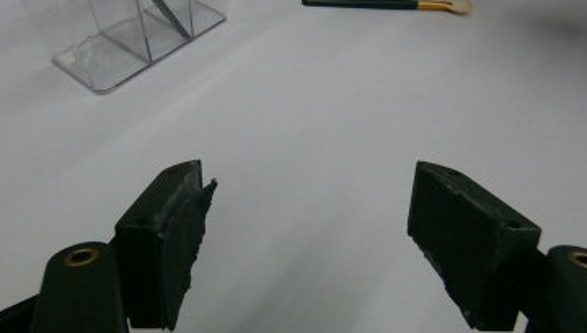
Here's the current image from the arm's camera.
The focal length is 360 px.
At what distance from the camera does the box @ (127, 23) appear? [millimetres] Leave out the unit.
211
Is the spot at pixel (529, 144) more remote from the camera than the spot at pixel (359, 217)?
Yes
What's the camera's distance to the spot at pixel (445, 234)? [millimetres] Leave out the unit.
87
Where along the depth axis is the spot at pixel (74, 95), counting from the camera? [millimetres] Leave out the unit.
223
